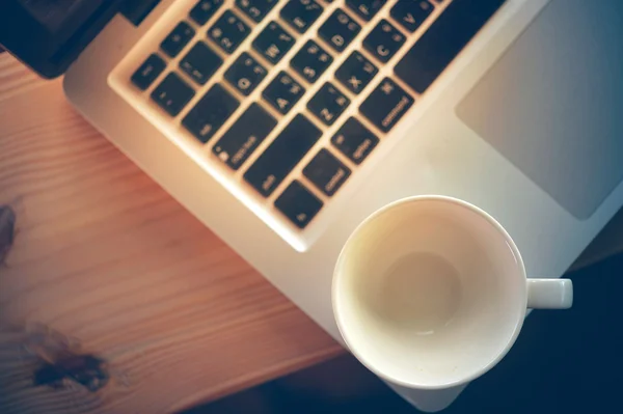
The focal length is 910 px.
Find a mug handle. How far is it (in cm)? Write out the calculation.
Position in the image: (549, 294)
Edges: (527, 294), (572, 294)
Span in pixels = 572 − 527 = 45 px
True span ≈ 1.8 cm
Distance = focal length × true span / span in pixels = 910 × 1.8 / 45 = 36.4 cm
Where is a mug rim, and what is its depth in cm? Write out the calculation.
Position in the image: (414, 383)
Edges: (410, 387), (448, 196)
Span in pixels = √((448 − 410)² + (387 − 196)²) = 195 px
True span ≈ 7.8 cm
Distance = focal length × true span / span in pixels = 910 × 7.8 / 195 = 36.4 cm
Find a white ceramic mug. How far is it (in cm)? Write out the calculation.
Position in the image: (434, 292)
Edges: (332, 294), (571, 290)
Span in pixels = √((571 − 332)² + (294 − 290)²) = 239 px
True span ≈ 10.6 cm
Distance = focal length × true span / span in pixels = 910 × 10.6 / 239 = 40.4 cm
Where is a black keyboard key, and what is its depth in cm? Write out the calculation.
Position in the image: (282, 155)
Edges: (253, 187), (310, 122)
Span in pixels = √((310 − 253)² + (187 − 122)²) = 86 px
True span ≈ 3.8 cm
Distance = focal length × true span / span in pixels = 910 × 3.8 / 86 = 40.2 cm
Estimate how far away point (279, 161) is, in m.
0.40
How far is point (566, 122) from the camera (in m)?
0.41
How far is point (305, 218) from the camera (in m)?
0.40
